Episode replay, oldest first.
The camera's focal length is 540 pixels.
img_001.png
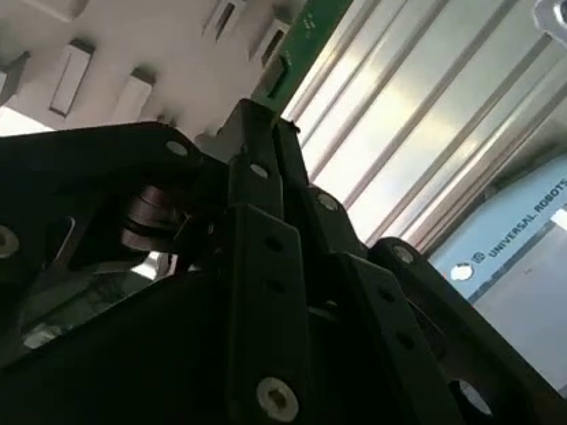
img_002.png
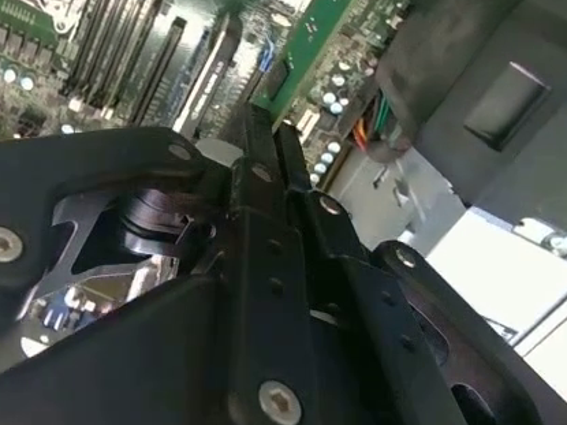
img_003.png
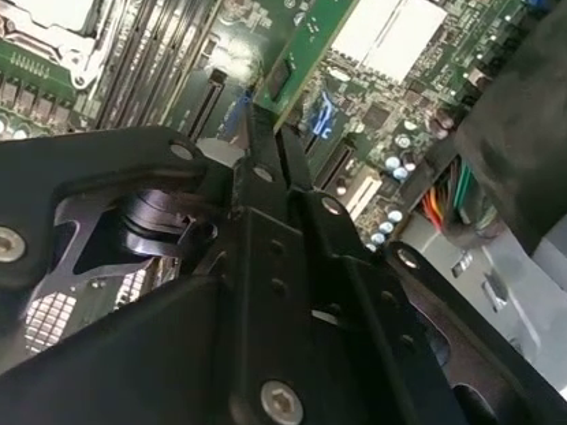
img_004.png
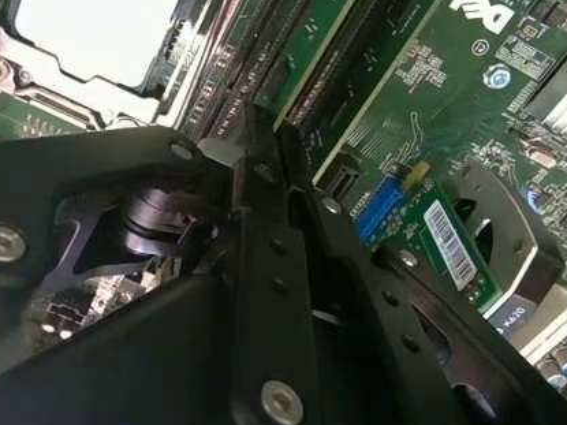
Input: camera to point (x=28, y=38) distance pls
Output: 0.157 m
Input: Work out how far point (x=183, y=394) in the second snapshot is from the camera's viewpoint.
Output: 0.070 m
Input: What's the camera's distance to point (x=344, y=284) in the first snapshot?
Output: 0.102 m
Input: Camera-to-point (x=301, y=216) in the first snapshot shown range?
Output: 0.128 m
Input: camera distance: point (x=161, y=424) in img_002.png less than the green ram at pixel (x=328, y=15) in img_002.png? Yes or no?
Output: yes
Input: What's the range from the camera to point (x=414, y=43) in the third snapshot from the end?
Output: 0.286 m
